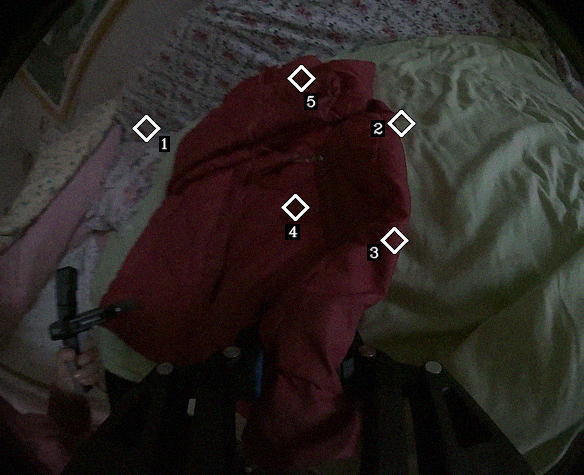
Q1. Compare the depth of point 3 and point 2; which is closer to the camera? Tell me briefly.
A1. Between point 3 and point 2, the one closer to the camera is point 3.

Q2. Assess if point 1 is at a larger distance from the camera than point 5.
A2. Yes

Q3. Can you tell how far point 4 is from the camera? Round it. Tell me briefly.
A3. In camera coordinates, point 4 has a depth of 8 inches.

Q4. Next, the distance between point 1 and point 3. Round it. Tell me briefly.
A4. The segment joining point 1 and point 3 has a length of 38 inches.

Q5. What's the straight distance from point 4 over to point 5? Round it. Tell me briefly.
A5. distance from point 4 to point 5 is roughly 10 inches

